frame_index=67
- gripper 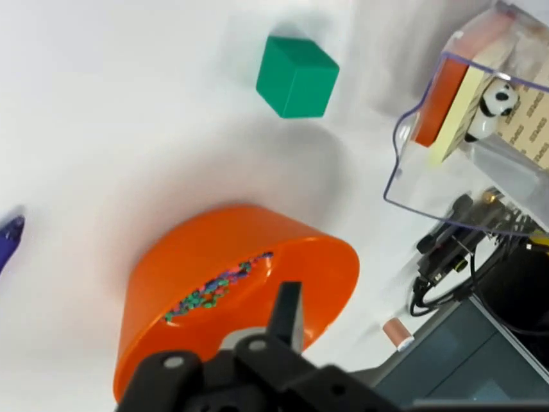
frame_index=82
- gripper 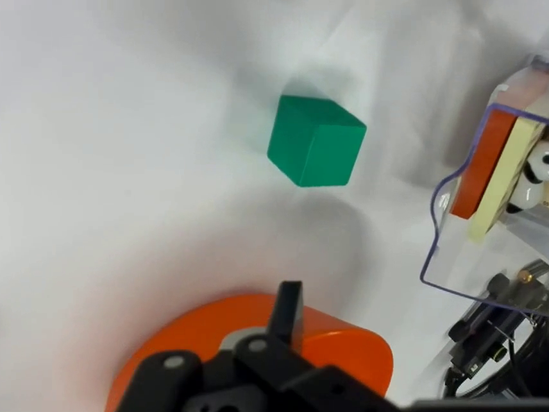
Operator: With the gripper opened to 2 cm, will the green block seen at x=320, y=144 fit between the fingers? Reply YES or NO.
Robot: NO
